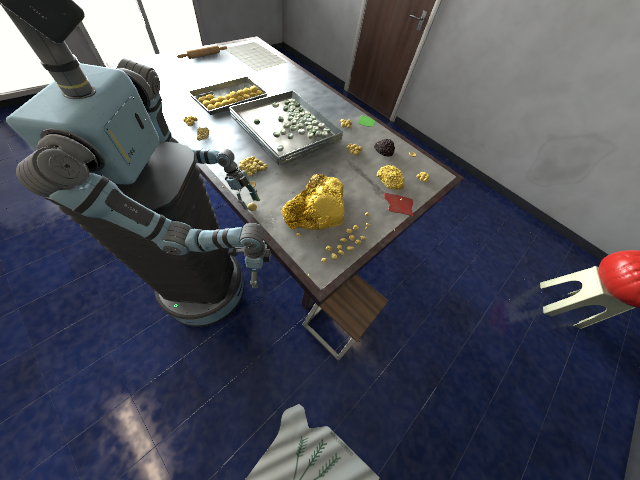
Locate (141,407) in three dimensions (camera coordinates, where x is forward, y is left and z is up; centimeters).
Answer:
(135.9, 98.2, -92.2)

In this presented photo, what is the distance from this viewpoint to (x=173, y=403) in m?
1.386

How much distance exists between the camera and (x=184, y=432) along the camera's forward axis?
1.326 m

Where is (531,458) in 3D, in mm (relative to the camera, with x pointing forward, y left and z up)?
(1468, -1257, -1299)

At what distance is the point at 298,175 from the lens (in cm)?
141.0

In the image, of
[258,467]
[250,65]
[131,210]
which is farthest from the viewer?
[250,65]

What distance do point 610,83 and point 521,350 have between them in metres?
2.068

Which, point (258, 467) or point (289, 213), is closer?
point (289, 213)

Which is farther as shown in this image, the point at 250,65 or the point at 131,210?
the point at 250,65

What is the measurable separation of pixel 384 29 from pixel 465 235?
2429 millimetres

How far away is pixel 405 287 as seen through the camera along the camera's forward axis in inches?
77.46

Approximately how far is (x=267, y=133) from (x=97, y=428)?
73.16 inches

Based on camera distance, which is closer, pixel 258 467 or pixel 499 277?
pixel 258 467

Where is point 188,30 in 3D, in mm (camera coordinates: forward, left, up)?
(3039, 1619, 2579)

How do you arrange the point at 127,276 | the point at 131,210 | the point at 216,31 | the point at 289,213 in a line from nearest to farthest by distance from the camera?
the point at 131,210
the point at 289,213
the point at 127,276
the point at 216,31

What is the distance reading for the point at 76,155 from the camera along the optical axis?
54.8 cm

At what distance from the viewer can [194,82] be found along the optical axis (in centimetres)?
177.9

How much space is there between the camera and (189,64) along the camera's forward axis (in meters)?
1.903

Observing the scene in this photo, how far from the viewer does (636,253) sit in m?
1.590

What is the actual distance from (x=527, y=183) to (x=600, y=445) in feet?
6.990

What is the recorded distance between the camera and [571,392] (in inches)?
66.97

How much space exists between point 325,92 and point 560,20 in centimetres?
180.6

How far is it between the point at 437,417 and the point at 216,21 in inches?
185.54
